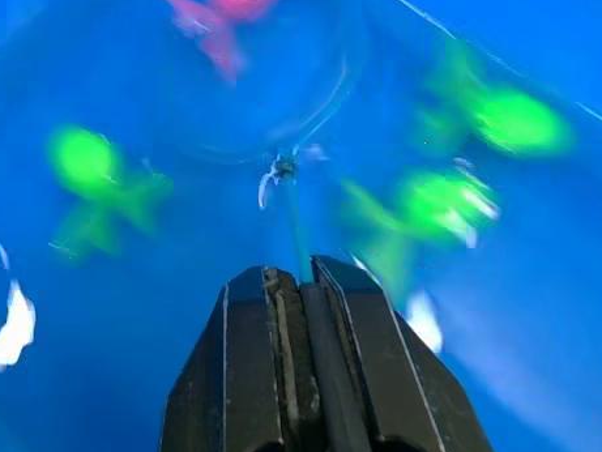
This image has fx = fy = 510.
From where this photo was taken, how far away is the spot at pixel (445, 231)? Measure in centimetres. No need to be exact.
14 centimetres
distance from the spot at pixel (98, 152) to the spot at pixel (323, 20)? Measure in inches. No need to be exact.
3 inches
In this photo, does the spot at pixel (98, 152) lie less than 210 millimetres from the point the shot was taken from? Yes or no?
Yes
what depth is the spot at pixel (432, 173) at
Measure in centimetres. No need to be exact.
15 centimetres
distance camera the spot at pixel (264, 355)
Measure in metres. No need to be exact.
0.07 metres
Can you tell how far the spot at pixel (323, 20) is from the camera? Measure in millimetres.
171 millimetres
